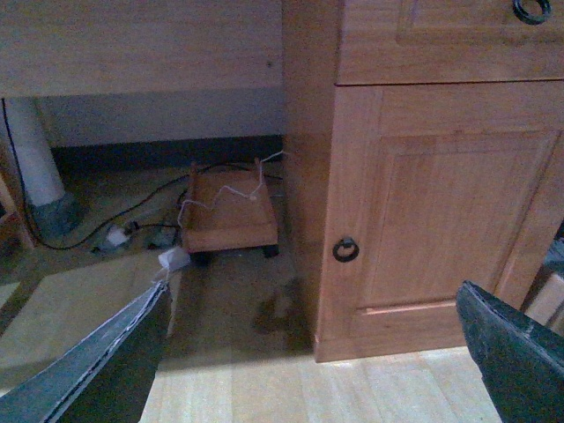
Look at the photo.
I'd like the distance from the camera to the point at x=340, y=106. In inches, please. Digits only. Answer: 16.7
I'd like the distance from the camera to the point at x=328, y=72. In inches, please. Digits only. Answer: 17.3
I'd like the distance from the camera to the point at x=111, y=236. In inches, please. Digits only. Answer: 46.2
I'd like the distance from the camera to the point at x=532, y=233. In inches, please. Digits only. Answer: 22.8
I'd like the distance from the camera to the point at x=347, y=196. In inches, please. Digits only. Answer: 19.6
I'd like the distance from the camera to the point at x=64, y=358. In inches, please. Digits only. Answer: 2.8
